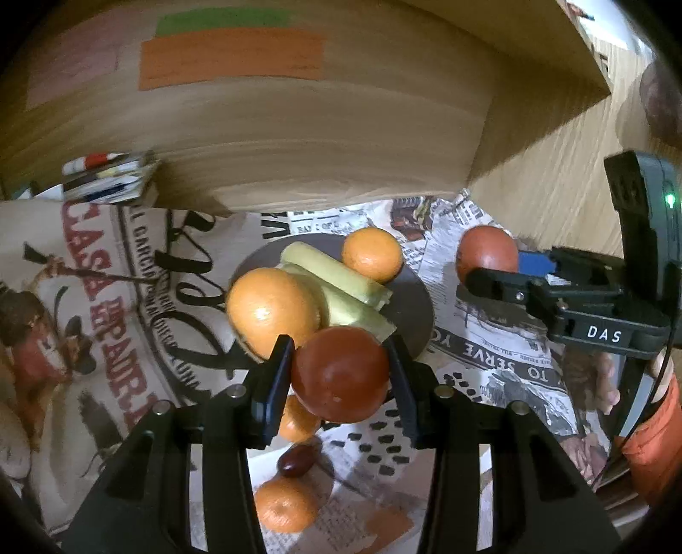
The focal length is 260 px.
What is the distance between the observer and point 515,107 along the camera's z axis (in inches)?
11.61

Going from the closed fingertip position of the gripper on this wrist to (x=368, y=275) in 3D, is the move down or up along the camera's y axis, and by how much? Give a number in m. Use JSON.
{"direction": "up", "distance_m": 0.034}

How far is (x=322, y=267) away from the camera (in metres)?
0.244

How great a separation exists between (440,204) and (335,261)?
11.66 inches

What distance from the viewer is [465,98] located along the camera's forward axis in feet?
1.051

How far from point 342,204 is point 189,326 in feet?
0.886

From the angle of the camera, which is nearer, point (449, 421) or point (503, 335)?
point (449, 421)

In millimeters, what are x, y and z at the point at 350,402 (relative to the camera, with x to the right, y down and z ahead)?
(4, 50, 94)

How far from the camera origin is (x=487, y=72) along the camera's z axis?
291 mm

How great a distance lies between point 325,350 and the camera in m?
0.102

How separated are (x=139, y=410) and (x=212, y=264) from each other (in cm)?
17.9

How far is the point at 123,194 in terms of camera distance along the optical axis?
147 mm

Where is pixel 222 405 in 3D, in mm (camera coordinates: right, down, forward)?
(-37, 40, 68)

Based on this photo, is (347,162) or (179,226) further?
(347,162)

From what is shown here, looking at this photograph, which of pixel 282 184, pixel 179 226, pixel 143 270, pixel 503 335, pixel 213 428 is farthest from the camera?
pixel 282 184

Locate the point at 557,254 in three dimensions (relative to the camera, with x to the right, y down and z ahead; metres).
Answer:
(0.168, -0.016, 0.152)

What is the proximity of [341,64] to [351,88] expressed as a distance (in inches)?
1.40

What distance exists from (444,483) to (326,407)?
0.200 ft

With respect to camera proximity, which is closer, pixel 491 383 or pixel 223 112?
pixel 491 383

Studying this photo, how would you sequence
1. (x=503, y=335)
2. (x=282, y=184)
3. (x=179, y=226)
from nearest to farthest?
(x=179, y=226), (x=503, y=335), (x=282, y=184)

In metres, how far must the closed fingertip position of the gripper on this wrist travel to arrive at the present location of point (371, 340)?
0.026

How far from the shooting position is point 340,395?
0.306 feet

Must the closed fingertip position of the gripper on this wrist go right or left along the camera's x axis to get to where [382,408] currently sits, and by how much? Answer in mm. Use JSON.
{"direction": "right", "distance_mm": 32}

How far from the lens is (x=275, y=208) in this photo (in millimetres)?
336

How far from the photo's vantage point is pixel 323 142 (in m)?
0.303

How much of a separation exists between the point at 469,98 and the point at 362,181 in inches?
9.55

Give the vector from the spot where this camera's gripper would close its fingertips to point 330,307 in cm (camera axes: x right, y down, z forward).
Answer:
(-0.8, -1.0, 7.2)
